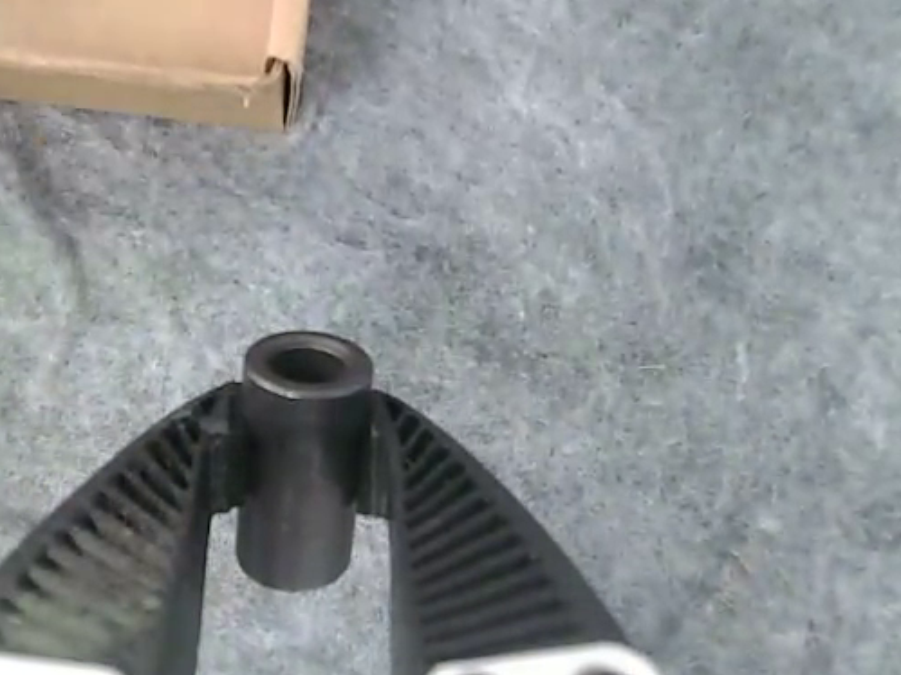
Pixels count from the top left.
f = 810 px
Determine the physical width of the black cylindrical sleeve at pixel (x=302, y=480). approx. 18 mm
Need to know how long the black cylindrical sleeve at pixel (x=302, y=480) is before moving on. approx. 40 mm
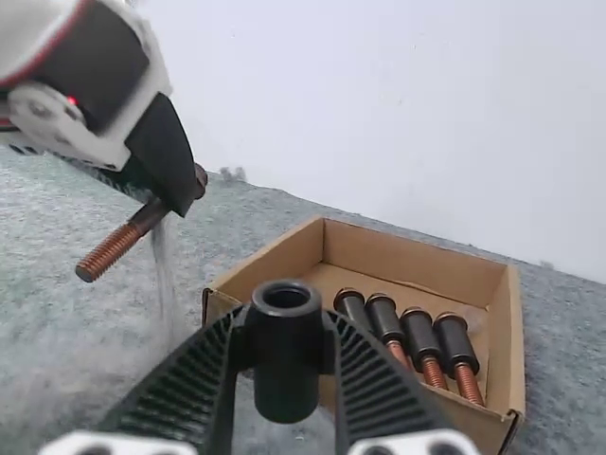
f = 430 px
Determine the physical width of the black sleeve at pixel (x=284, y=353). approx. 20 mm
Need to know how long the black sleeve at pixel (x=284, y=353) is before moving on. approx. 39 mm
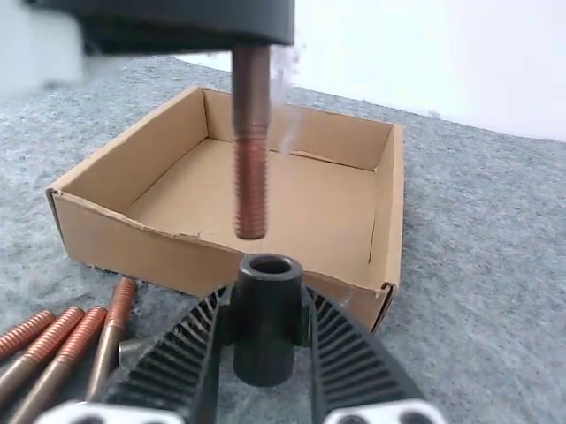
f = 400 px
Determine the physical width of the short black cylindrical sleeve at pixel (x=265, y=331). approx. 18 mm
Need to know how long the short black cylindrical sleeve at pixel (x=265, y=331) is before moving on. approx. 39 mm
